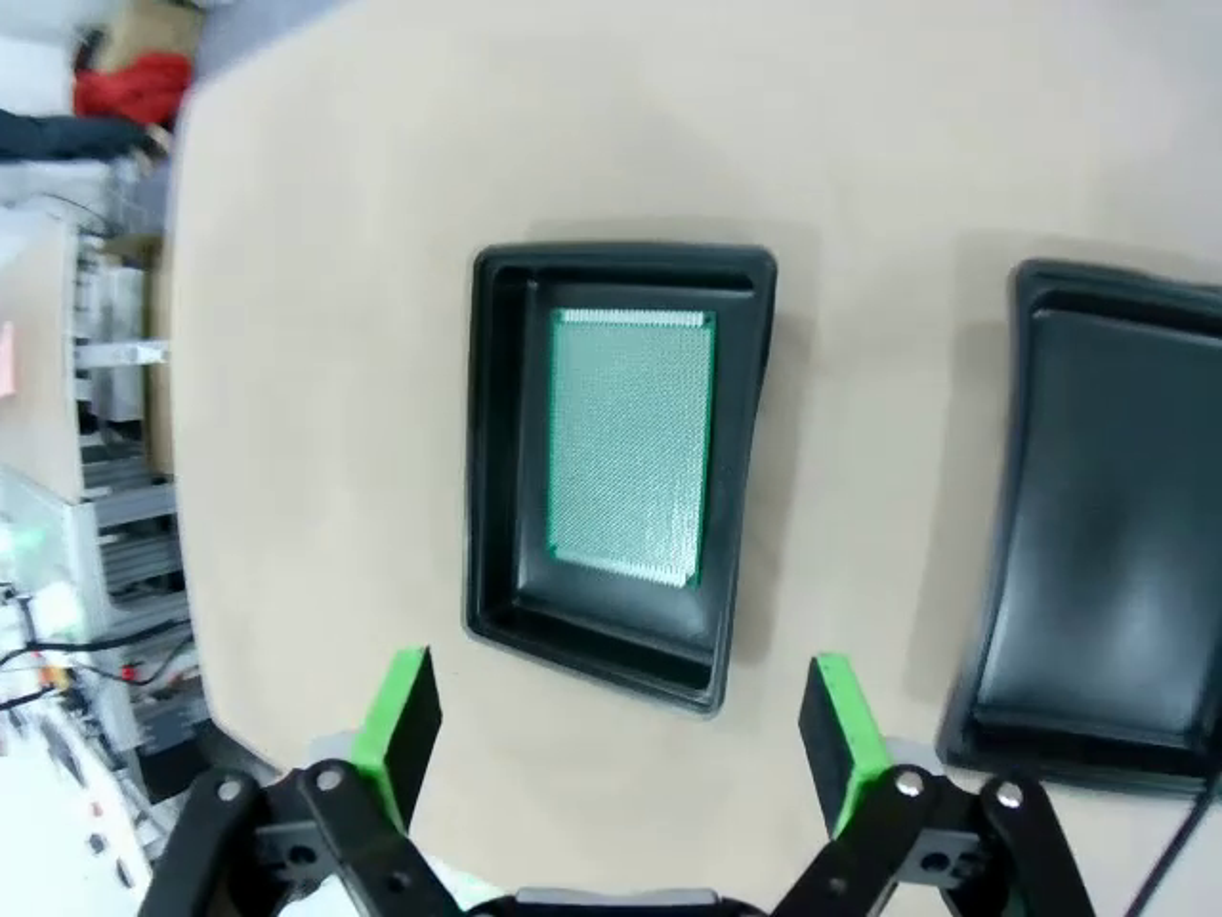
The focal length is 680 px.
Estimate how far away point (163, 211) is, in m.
2.100
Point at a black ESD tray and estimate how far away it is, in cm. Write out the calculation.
Position in the image: (646, 639)
Opposite edges: (602, 681), (626, 242)
Size in the image = sqrt((626 - 602)^2 + (681 - 242)^2) = 440 px
Actual size: about 18.9 cm
Depth = focal length * actual size / size in the image = 680 * 18.9 / 440 = 29.2 cm
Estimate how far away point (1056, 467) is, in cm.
21.9
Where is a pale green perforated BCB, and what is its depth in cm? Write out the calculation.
Position in the image: (631, 419)
Opposite edges: (624, 572), (634, 310)
Size in the image = sqrt((634 - 624)^2 + (572 - 310)^2) = 262 px
Actual size: about 12.0 cm
Depth = focal length * actual size / size in the image = 680 * 12.0 / 262 = 31.1 cm
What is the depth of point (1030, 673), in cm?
23.2
